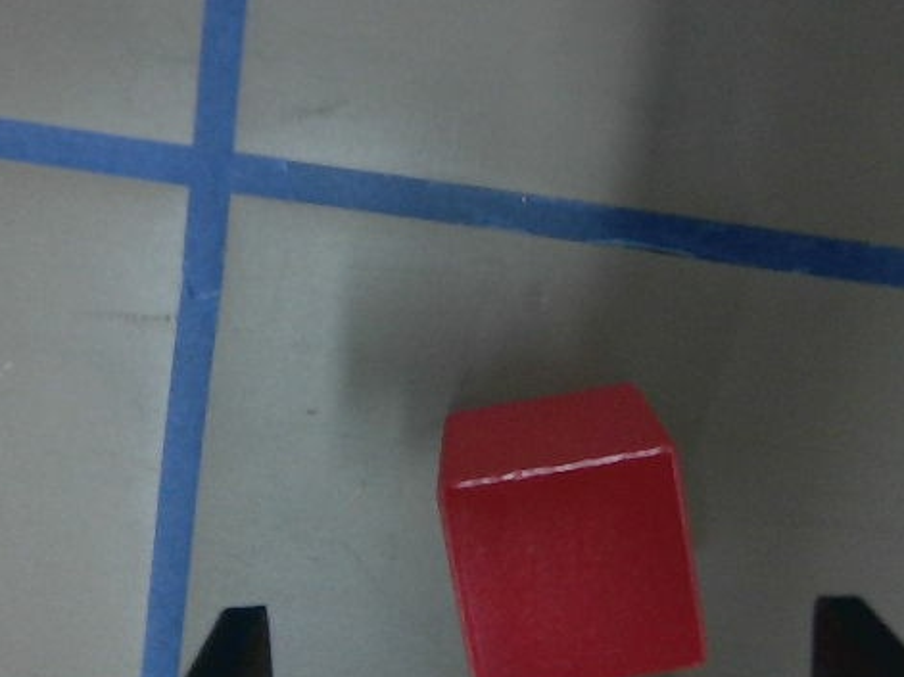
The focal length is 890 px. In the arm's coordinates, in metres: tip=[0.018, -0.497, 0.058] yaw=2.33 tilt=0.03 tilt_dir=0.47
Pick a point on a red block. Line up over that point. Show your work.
Red block: at (561, 490)
Spot straight below the gripper: (529, 574)
Offset right in the image ≈ 0.007 m
Offset up in the image ≈ 0.017 m
Image right, in the arm's axes = (cos(yaw), sin(yaw)) = (cos(2.33), sin(2.33)) = (-0.688, 0.725)
Image up, in the arm's axes = (-sin(yaw), cos(yaw)) = (-0.725, -0.688)
Move = offset right × image right + offset up × image up = 0.007 × (-0.688, 0.725) + 0.017 × (-0.725, -0.688) = (-0.017, -0.007) m
Goal = tip + move = (0.018, -0.497) + (-0.017, -0.007) = (0.001, -0.504) m
Length of the move = √((-0.017)² + (-0.007)²) = 0.018 m
Lined up before moving (within 0.02 m)? 0.018 < 0.02, so yes
